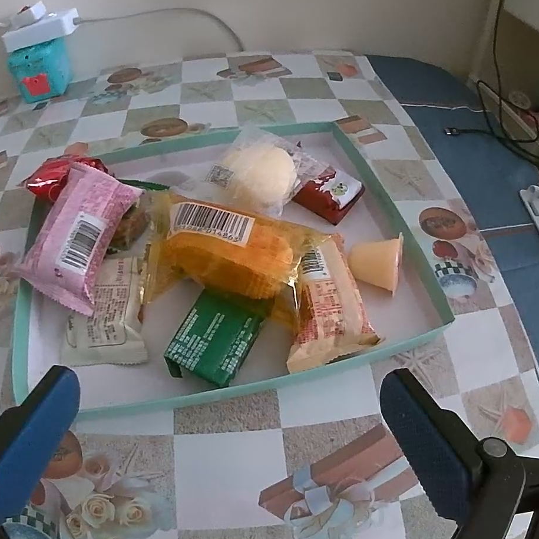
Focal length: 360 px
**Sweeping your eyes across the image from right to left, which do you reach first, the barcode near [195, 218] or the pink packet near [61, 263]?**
the barcode

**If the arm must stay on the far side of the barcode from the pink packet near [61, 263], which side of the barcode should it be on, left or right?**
right

